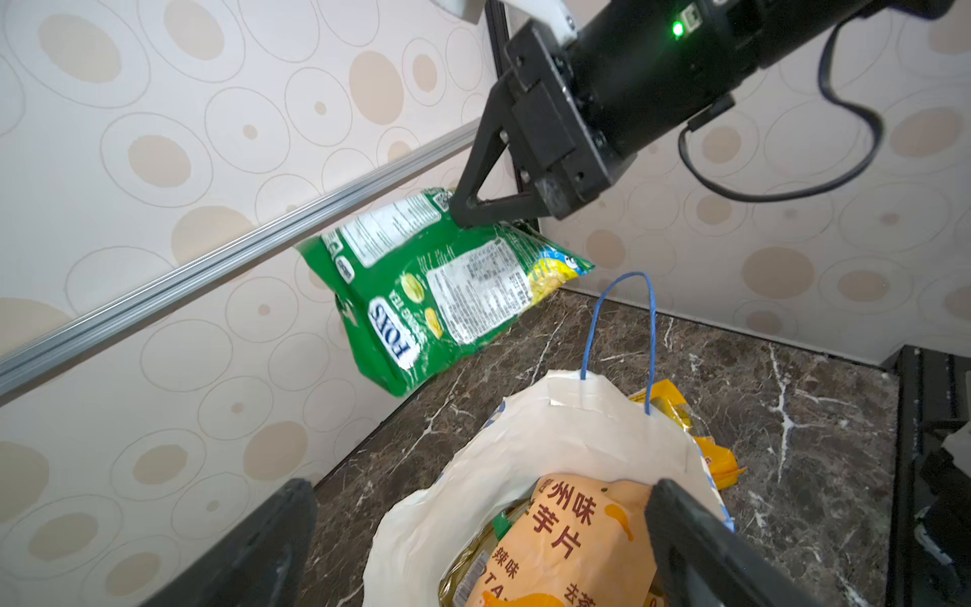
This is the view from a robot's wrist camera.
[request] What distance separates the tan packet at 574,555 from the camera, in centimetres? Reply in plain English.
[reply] From the lens, the tan packet at 574,555 is about 35.7 centimetres away.
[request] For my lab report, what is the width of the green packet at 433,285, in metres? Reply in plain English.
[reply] The span of the green packet at 433,285 from edge to edge is 0.125 metres.
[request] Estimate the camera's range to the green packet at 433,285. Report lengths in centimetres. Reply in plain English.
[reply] The camera sees the green packet at 433,285 at a depth of 21.1 centimetres.
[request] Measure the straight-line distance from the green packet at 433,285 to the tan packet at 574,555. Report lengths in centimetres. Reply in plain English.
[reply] In the real scene, the green packet at 433,285 and the tan packet at 574,555 are separated by 32.2 centimetres, point to point.
